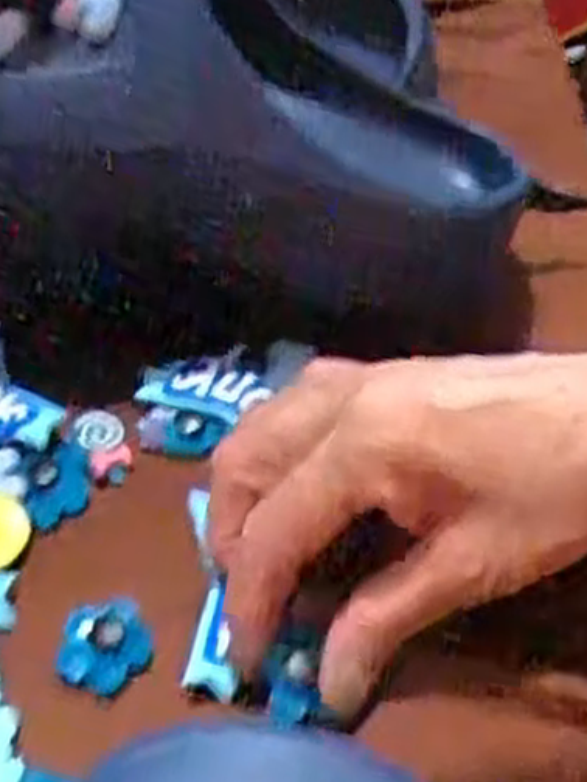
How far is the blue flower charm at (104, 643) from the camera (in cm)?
33.5
